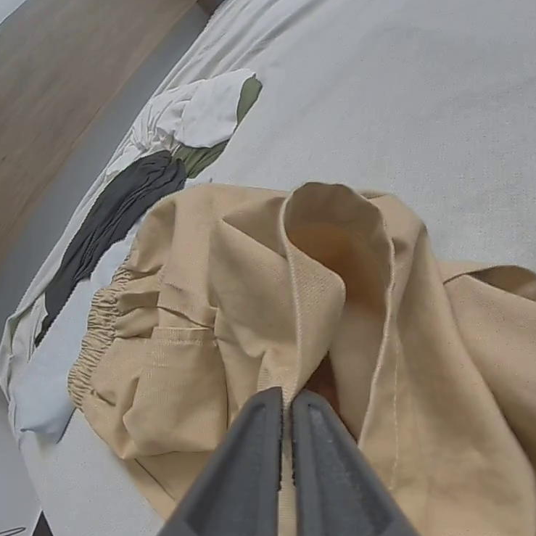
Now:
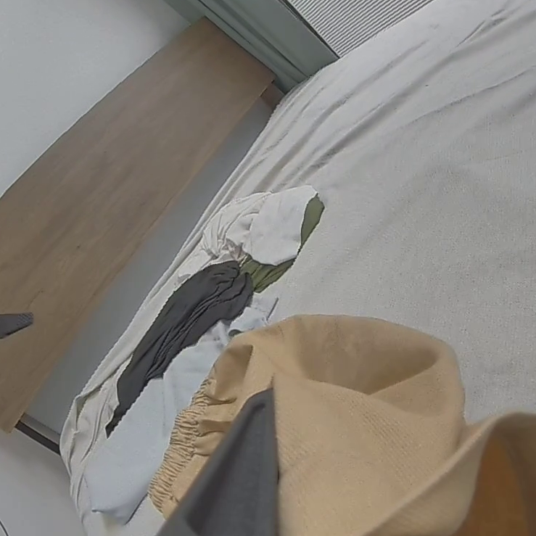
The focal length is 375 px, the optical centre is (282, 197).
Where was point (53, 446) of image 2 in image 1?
out of view
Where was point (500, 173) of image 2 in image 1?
[455, 25]
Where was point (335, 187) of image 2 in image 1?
[275, 66]
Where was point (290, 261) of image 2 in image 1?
[225, 141]
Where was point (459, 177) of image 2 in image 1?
[410, 34]
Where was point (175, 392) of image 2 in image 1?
[103, 289]
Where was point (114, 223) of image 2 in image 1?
[41, 132]
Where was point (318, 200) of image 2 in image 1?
[256, 79]
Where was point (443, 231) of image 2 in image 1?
[394, 82]
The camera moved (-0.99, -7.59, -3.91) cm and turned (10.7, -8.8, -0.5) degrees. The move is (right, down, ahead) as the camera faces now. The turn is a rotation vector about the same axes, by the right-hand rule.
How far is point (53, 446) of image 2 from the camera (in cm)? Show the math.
Same point in image 1: out of view, so can't triangulate
Depth by eye ~ 76.7 cm
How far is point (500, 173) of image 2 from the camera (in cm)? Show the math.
Same point in image 1: (455, 25)
Lens distortion: too large to triangulate
Depth by eye ~ 34.5 cm
